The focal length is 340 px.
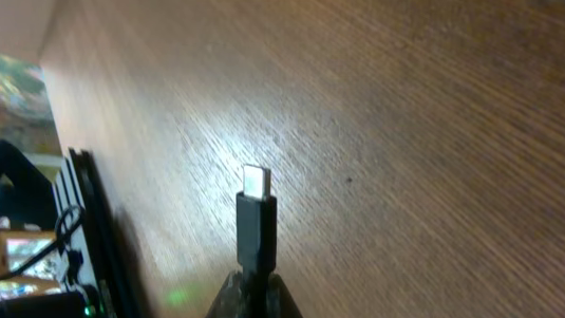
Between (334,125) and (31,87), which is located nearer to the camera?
(334,125)

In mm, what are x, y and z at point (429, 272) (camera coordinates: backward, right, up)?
(-133, 56, -43)

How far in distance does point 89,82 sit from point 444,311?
420mm

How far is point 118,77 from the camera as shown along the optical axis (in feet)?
1.12

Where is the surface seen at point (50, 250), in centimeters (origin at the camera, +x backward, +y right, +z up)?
(-30.2, -21.6, -8.5)

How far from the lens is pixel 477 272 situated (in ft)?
0.40

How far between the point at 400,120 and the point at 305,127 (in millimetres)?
49

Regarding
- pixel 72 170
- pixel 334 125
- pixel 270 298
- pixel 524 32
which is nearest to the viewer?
pixel 270 298

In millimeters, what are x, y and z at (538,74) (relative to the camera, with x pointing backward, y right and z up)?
(-120, 86, 28)

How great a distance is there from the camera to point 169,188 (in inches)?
10.01

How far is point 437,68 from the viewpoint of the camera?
142 millimetres

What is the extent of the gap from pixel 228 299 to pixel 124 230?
254 mm

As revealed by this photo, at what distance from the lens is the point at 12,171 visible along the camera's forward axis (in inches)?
48.63

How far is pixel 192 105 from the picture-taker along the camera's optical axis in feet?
0.82

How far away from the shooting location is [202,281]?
21.6 cm

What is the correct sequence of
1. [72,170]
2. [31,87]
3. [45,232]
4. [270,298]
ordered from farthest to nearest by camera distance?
1. [31,87]
2. [45,232]
3. [72,170]
4. [270,298]

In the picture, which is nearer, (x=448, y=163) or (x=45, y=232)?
(x=448, y=163)

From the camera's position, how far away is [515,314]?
115mm

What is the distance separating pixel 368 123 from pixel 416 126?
0.071 ft

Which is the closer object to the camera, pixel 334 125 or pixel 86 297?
pixel 334 125

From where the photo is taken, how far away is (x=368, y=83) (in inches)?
6.31

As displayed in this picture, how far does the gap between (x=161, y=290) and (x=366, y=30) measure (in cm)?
21.8

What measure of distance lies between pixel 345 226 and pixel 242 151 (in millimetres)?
82
